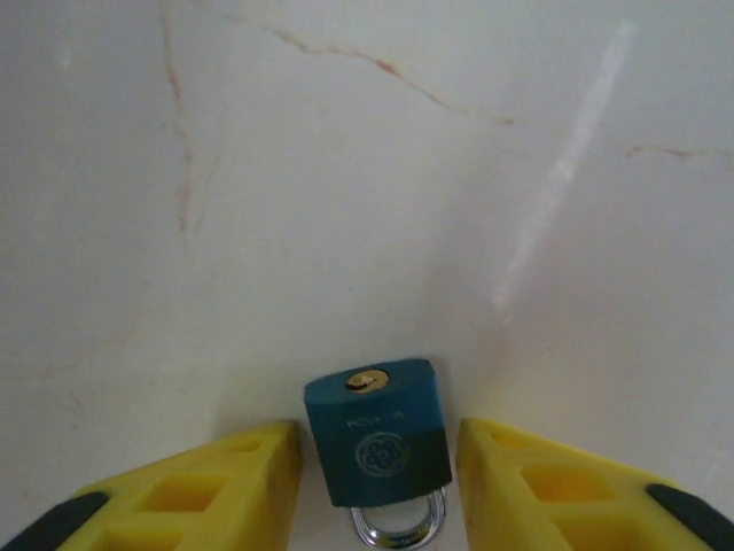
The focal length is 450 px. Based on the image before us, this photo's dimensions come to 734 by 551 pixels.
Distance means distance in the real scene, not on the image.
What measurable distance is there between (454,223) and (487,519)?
0.164ft

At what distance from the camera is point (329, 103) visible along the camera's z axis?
0.07 metres

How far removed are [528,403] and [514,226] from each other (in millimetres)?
39

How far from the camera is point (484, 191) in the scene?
0.08m

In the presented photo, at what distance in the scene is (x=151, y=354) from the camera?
0.08 metres

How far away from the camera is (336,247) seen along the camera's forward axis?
8.2 cm

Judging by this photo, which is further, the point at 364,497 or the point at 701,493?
the point at 701,493

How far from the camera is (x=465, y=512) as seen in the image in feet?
0.28

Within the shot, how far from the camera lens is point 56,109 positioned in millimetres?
71

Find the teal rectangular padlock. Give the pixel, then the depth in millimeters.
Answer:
(376, 442), 82 millimeters

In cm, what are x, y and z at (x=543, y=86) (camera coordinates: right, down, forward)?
(3.0, -3.3, 7.8)

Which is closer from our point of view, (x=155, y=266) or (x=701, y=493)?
(x=155, y=266)

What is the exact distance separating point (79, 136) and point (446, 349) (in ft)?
0.25

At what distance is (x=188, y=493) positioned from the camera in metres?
0.07

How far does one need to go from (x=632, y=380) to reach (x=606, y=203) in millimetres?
40

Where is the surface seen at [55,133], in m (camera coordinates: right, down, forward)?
(-0.050, -0.023, 0.072)

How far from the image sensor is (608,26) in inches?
2.99
